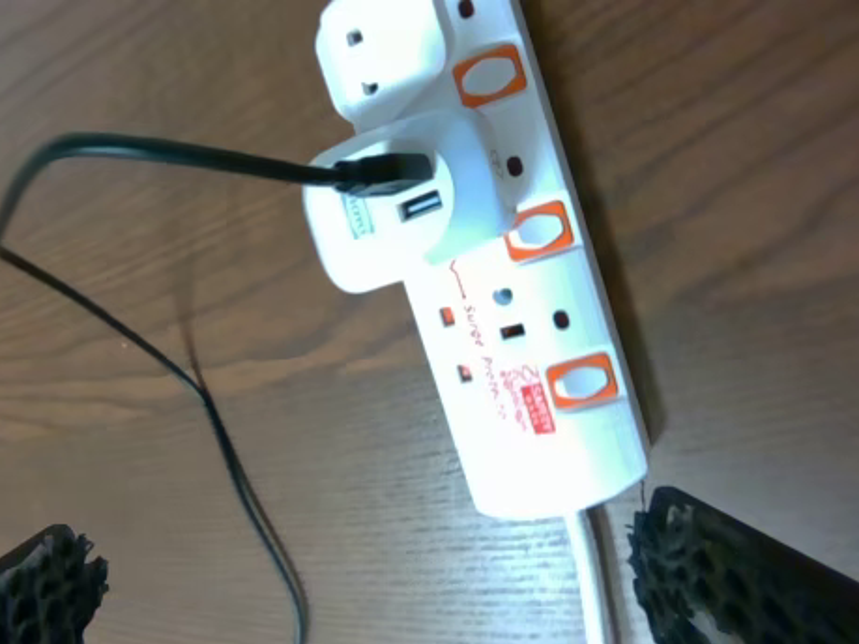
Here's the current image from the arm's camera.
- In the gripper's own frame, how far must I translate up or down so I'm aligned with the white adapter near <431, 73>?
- 6.6 cm up
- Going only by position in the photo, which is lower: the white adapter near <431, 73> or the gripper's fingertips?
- the gripper's fingertips
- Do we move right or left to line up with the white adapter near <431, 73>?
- right
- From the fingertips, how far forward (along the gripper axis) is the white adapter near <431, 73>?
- 15.4 cm
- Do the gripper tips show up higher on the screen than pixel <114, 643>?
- yes
